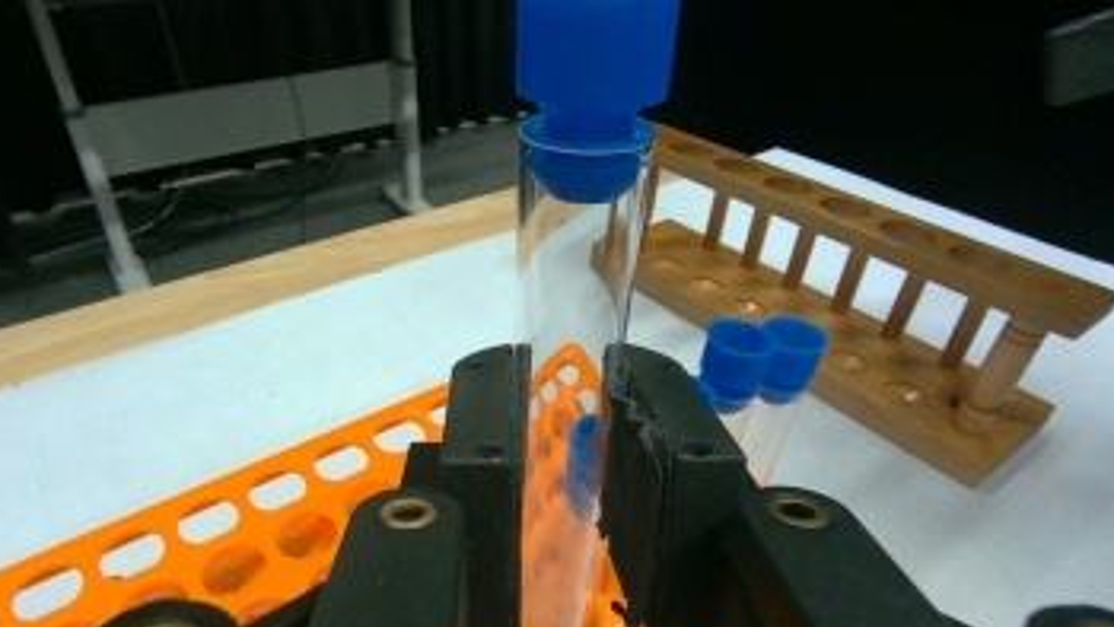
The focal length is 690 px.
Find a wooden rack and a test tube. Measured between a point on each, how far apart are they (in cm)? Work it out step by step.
Wooden rack: pixel (950, 408), depth: about 31.1 cm
Test tube: pixel (797, 338), depth: about 17.4 cm
Gap in the image plane: about 13.1 cm
Depth gap = 31.1 - 17.4 = 13.7 cm
Total distance = sqrt(gap in the image plane^2 + depth gap^2) = sqrt(13.1^2 + 13.7^2) = 19.0 cm
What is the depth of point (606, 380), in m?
0.077
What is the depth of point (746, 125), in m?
1.237
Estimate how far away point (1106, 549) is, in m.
0.269
